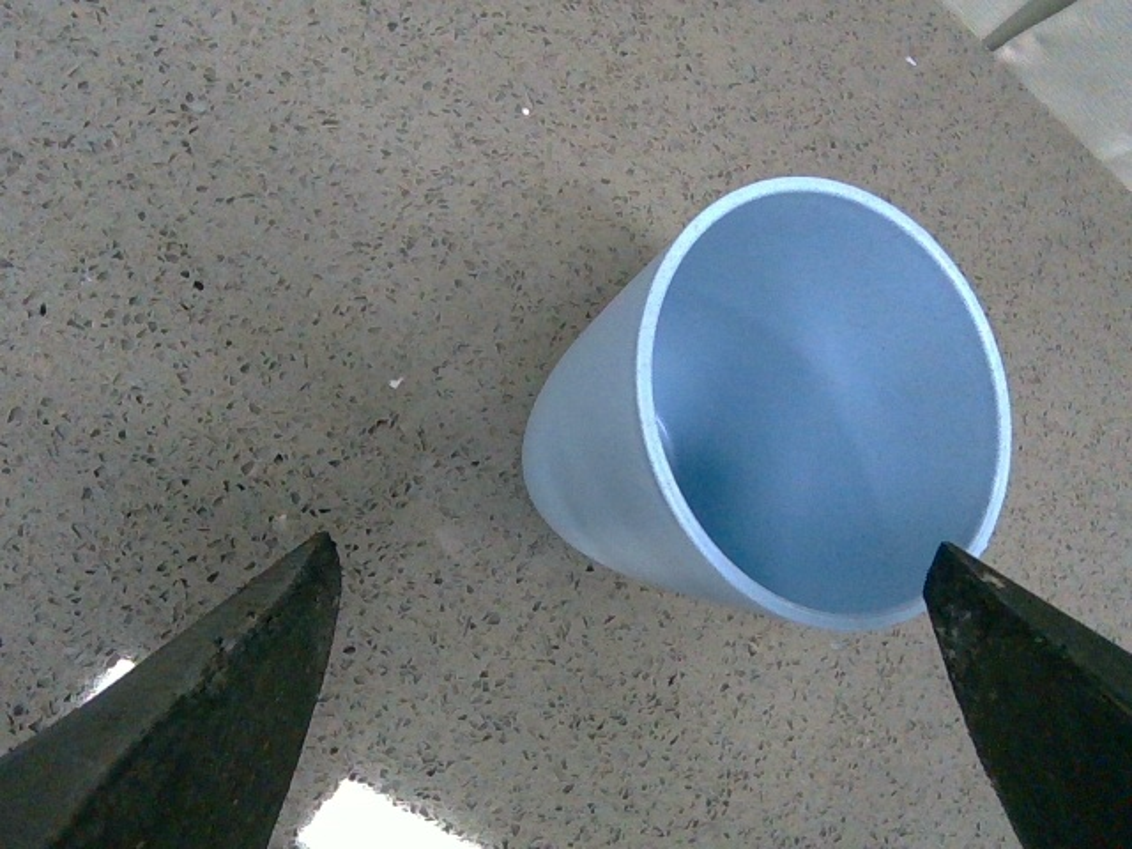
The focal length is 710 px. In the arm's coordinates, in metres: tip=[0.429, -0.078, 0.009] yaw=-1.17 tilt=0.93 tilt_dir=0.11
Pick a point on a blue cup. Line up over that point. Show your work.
Blue cup: pixel (768, 434)
Spot straight below the gripper: (452, 633)
Error right in the image ≈ 0.065 m
Error up in the image ≈ 0.049 m
Image right, in the arm's axes = (cos(yaw), sin(yaw)) = (cos(-1.17), sin(-1.17)) = (0.390, -0.921)
Image up, in the arm's axes = (-sin(yaw), cos(yaw)) = (0.921, 0.390)
Move = error right × image right + error up × image up = 0.065 × (0.390, -0.921) + 0.049 × (0.921, 0.390) = (0.070, -0.041) m
Target = tip + move = (0.429, -0.078) + (0.070, -0.041) = (0.499, -0.119) m
Length of the move = √(0.070² + (-0.041)²) = 0.081 m
Lined up to begin with (within 0.02 m)? 0.081 ≥ 0.02, so no
